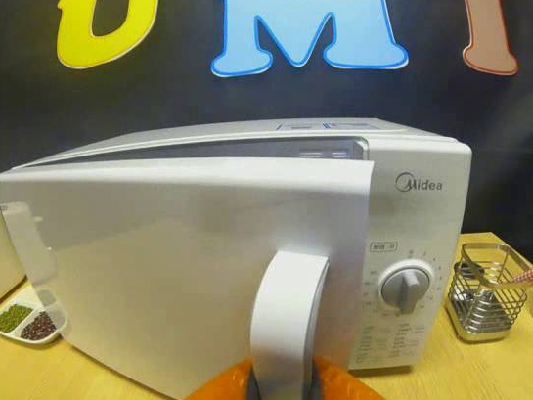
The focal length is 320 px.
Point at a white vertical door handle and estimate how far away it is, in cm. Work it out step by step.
Position in the image: (288, 331)
Opposite edges: (250, 346), (313, 353)
Span in the image = √((313 − 250)² + (353 − 346)²) = 63 px
Real span ≈ 2.2 cm
Depth = focal length × real span ÷ span in the image = 320 × 2.2 ÷ 63 = 11.2 cm
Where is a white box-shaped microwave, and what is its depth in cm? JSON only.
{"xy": [412, 164], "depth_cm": 17.8}
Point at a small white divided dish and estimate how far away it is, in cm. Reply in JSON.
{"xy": [22, 316], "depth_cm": 34.8}
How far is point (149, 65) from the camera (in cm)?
48.6
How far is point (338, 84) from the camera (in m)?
0.485
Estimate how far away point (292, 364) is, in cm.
10.8
